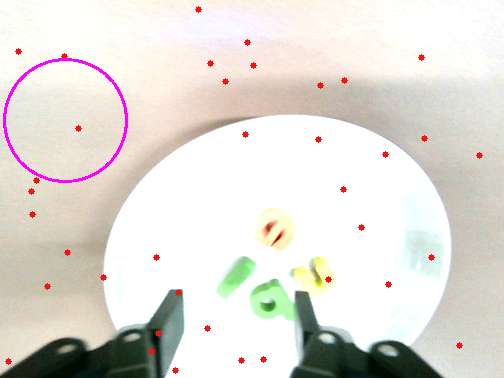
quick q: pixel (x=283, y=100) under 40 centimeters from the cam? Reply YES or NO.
YES
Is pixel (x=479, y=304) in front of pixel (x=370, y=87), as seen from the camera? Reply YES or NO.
NO
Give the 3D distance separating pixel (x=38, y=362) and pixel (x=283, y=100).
15.1 centimeters
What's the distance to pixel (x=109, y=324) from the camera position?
22.5 centimeters
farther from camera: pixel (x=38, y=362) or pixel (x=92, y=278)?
Pixel (x=92, y=278)
